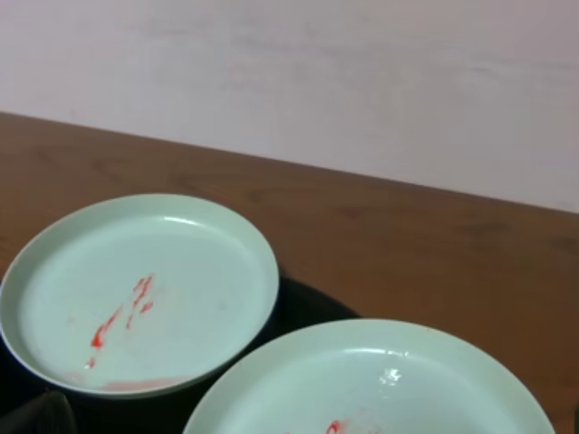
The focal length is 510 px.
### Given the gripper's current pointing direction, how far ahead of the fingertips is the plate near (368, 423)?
14.0 centimeters

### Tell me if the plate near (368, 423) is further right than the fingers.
Yes

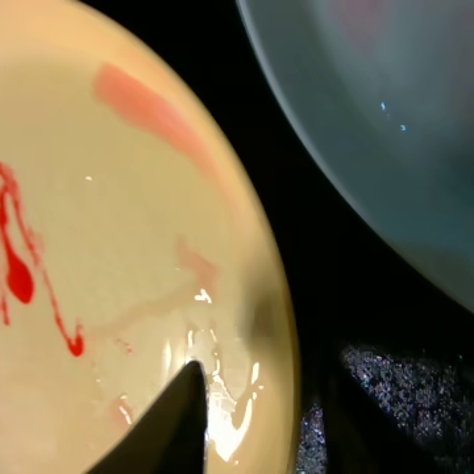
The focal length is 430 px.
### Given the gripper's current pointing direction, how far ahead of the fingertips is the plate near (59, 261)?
3.5 centimeters

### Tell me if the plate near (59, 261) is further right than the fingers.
No

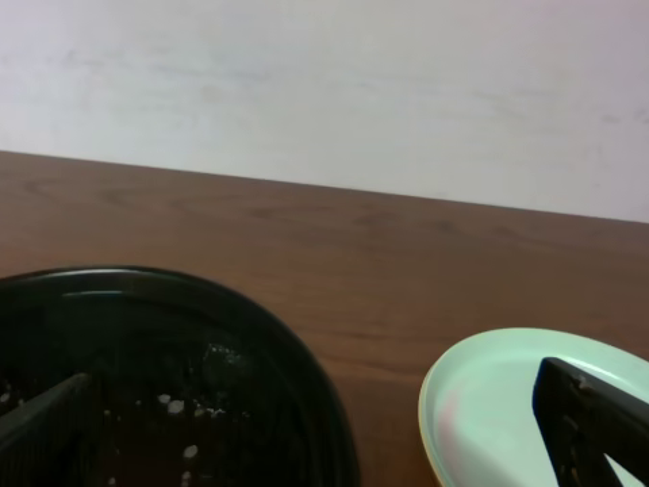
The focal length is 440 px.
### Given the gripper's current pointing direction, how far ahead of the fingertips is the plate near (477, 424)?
13.7 centimeters

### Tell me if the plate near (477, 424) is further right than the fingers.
Yes

